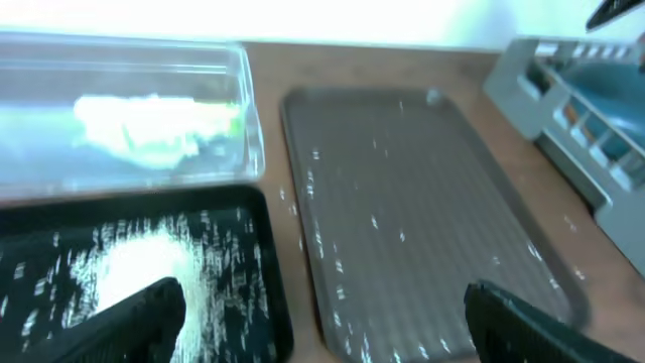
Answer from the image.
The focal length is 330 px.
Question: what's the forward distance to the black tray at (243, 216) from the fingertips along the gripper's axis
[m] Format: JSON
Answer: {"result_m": 0.235}

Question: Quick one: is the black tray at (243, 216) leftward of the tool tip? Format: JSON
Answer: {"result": true}

